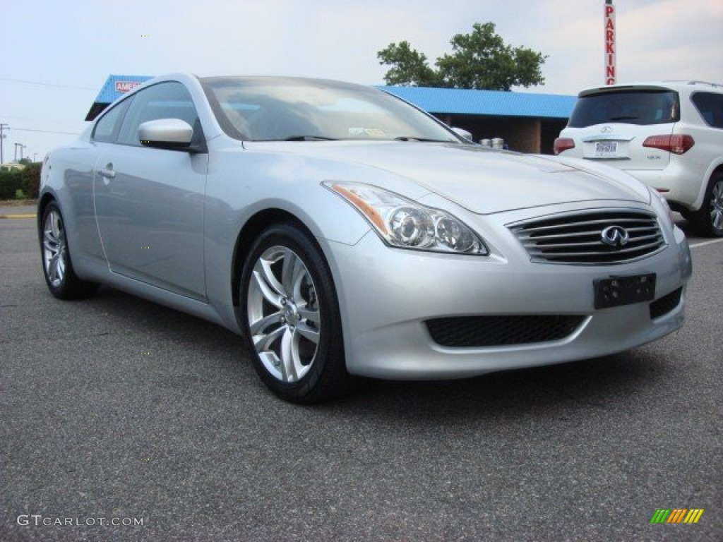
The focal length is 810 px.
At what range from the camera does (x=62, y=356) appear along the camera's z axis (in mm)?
4051

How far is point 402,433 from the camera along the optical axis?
2.89 metres

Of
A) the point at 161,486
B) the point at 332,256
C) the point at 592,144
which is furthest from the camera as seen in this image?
the point at 592,144

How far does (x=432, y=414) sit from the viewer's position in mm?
3062

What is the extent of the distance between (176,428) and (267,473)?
22.5 inches

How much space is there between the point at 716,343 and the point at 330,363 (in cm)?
214

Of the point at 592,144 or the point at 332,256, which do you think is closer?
the point at 332,256

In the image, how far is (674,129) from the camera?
8.42m

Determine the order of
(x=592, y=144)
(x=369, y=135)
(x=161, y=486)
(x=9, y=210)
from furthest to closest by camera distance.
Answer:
(x=9, y=210) → (x=592, y=144) → (x=369, y=135) → (x=161, y=486)

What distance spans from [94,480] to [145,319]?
2495 mm

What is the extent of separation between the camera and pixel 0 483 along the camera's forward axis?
8.21 ft

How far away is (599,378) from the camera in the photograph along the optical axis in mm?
3453

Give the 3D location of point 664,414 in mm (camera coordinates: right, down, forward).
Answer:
(1116, 529, 3000)

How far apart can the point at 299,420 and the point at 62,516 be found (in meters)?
0.97

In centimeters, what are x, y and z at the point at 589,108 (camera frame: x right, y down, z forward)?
(254, -181, 907)

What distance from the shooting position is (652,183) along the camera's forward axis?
8.46 meters

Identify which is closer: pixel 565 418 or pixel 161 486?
pixel 161 486

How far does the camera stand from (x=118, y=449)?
278 centimetres

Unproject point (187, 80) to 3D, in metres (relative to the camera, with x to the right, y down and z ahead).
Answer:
(-0.93, -1.02, 4.34)

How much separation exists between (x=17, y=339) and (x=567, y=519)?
335cm

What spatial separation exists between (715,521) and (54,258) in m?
4.69

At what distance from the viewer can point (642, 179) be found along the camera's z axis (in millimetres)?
8477
